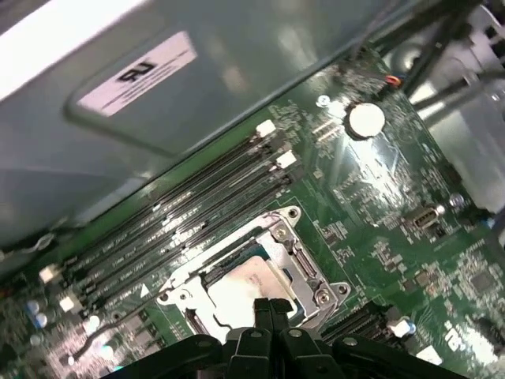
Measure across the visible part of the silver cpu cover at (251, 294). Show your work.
Actual span ~ 8.3 cm
Endpoints: (194, 331), (310, 257)
Span in pixels = sqrt((310 - 194)**2 + (331 - 257)**2) = 138 px
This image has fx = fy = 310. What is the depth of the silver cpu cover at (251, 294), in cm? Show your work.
Distance from the camera = focal length * actual span / span in pixels = 310 * 8.3 / 138 = 18.6 cm
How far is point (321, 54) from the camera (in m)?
0.17
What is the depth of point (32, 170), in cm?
9.2
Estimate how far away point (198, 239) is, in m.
0.19
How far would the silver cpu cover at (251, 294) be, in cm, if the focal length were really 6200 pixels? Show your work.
Distance from the camera = focal length * actual span / span in pixels = 6200 * 8.3 / 138 = 372.9 cm
